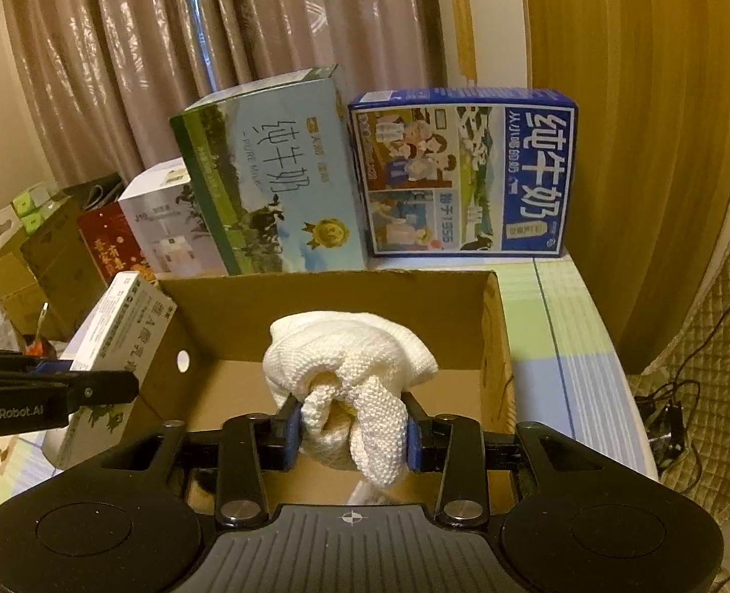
Which is the more faraway one, the spot at (x=317, y=367) or the spot at (x=103, y=60)? Answer in JSON.
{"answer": "spot at (x=103, y=60)"}
Which is the more faraway one, the spot at (x=618, y=429) or the spot at (x=449, y=76)? Answer in JSON.
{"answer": "spot at (x=449, y=76)"}
Which is the more faraway one, the spot at (x=352, y=33) or the spot at (x=361, y=261)? Answer in JSON.
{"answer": "spot at (x=352, y=33)"}
